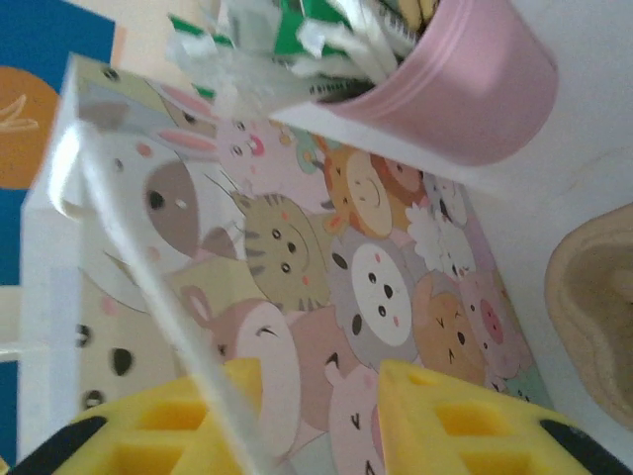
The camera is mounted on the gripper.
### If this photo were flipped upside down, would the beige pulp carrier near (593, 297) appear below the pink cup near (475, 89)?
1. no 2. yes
1. no

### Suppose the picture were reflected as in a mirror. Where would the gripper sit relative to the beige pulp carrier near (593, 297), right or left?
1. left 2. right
2. right

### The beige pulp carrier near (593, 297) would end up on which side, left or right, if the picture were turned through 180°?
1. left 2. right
1. left

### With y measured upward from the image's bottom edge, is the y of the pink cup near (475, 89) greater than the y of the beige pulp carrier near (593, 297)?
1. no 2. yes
2. yes

